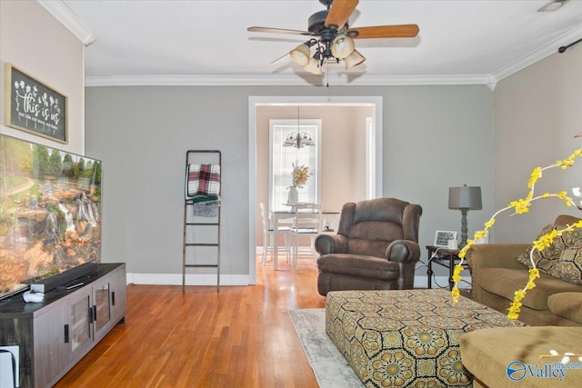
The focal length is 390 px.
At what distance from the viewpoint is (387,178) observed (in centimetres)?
500

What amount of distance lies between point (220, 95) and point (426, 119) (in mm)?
2681

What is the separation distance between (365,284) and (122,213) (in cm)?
317

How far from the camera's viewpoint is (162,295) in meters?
4.45

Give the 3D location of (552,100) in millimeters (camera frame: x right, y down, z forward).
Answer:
(2611, -936, 3877)

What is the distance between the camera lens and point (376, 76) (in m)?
4.92

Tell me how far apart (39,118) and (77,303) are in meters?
1.33

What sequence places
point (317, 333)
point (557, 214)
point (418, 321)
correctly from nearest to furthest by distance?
1. point (418, 321)
2. point (317, 333)
3. point (557, 214)

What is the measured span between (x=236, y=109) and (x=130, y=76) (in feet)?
4.59

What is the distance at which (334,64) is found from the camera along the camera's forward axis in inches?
175

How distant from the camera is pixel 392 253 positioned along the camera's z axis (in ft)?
12.6

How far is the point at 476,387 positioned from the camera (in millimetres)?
1932

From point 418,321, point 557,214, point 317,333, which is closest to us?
point 418,321

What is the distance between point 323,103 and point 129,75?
8.15 feet

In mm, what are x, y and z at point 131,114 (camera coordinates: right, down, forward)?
(-2061, -1022, 5012)

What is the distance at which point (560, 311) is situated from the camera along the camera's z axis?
2539 millimetres

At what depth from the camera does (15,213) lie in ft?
7.06

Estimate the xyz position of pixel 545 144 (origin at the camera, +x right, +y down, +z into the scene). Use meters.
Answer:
(2.61, -0.51, 3.98)

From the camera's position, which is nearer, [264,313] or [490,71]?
[264,313]

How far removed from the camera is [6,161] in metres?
2.09

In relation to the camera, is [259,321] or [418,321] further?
[259,321]

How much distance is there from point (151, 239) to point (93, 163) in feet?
6.44

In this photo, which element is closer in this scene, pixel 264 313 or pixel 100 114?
pixel 264 313
